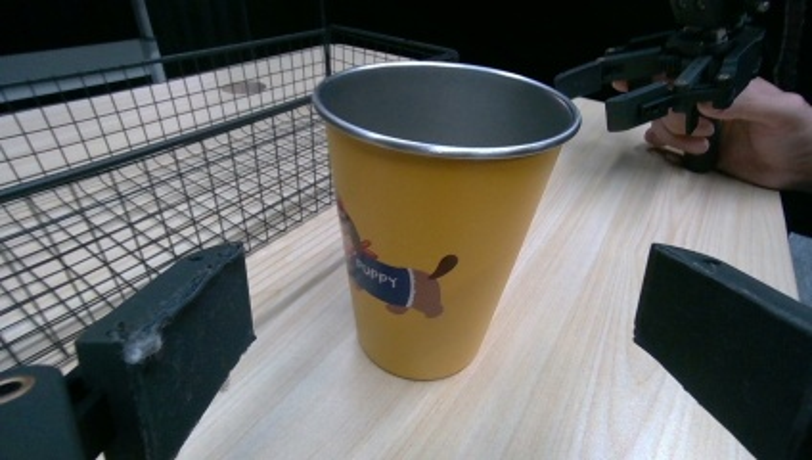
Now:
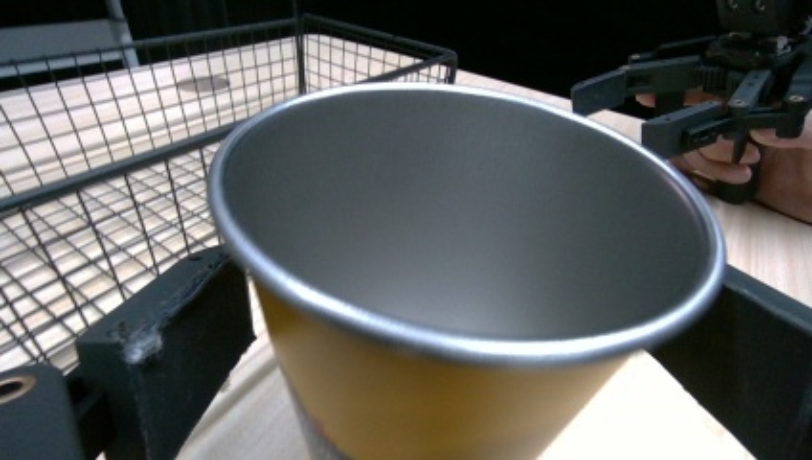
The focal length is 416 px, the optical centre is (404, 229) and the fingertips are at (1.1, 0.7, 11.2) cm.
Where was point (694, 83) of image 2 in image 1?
[658, 70]
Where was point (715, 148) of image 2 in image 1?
[675, 123]
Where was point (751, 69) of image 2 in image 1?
[697, 56]
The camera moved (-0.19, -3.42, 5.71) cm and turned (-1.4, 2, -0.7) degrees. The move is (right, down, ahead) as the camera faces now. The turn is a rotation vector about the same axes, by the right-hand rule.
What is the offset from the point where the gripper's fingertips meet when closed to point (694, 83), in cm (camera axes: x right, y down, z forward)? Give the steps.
Match in image 1: (658, 70)
Lens distortion: small
Without the rotation = (658, 70) rotated by (1.4, -2, 0.7) degrees = (643, 65)
Parallax in x = 643 - 694 = -51 px
Pixels from centre = 643 - 404 = 239 px
Depth = (focal length * move right - pixels from centre * move ahead) / parallax = (416 * (-0.19) - 239 * 5.71) / (-51) = (-79.04 - 1364.69) / (-51) = -1443.73 / (-51) = 28.3 cm
Right of the camera ~ 20.0 cm
Down from the camera ~ -10.0 cm
Offset = (right, down, depth) - fingertips = (20.0, -10.0, 28.3) - (1.1, 0.7, 11.2) = (18.9, -10.7, 17.1) cm
Between the fingers? no
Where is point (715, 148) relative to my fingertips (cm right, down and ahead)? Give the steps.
Match in image 1: (675, 123)
Lens distortion: small
Without the rotation = (675, 123) rotated by (1.4, -2, 0.7) degrees = (658, 118)
Parallax in x = 658 - 715 = -57 px
Pixels from centre = 658 - 404 = 254 px
Depth = (focal length * move right - pixels from centre * move ahead) / parallax = (416 * (-0.19) - 254 * 5.71) / (-57) = (-79.04 - 1450.34) / (-57) = -1529.38 / (-57) = 26.8 cm
Right of the camera ~ 20.3 cm
Down from the camera ~ -5.3 cm
Offset = (right, down, depth) - fingertips = (20.3, -5.3, 26.8) - (1.1, 0.7, 11.2) = (19.2, -6.0, 15.6) cm
Between the fingers? no
